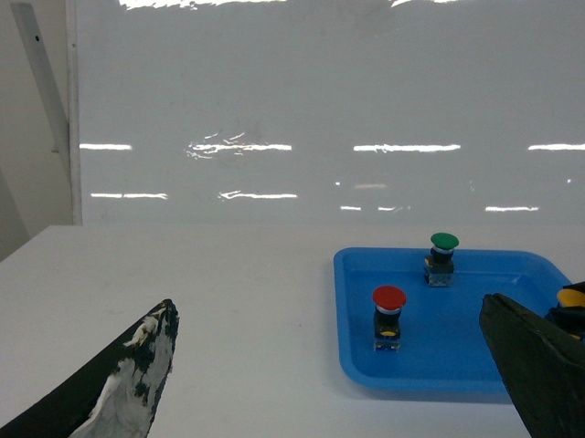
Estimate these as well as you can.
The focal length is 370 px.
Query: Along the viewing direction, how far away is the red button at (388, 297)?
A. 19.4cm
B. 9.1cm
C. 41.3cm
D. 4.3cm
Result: C. 41.3cm
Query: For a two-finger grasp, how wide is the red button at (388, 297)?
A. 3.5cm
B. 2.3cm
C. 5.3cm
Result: A. 3.5cm
